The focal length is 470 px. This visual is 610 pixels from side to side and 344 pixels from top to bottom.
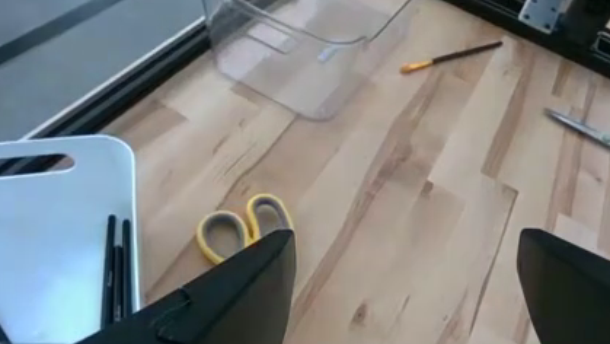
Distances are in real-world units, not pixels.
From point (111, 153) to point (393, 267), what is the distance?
23.0cm

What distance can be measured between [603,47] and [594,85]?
7.5 cm

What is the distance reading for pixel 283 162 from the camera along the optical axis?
17.50 inches

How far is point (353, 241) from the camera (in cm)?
40.1

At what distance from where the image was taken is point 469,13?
25.36 inches

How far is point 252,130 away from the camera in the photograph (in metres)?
0.464

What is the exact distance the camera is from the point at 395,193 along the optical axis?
1.434ft

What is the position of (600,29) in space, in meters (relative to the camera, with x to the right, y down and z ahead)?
(0.396, -0.191, 0.580)

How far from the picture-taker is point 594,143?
1.676 feet

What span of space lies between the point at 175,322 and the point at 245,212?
0.340 metres

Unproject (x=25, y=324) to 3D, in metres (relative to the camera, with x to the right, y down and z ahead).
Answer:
(-0.181, 0.100, 0.335)

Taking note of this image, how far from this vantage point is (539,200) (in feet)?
1.478

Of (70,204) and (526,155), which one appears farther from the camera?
(526,155)

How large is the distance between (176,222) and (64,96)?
142.8 centimetres

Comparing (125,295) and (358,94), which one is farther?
(358,94)

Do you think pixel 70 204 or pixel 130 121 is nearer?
pixel 70 204

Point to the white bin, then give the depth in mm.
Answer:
[29,213], 374 mm

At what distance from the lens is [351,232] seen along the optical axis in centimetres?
40.6
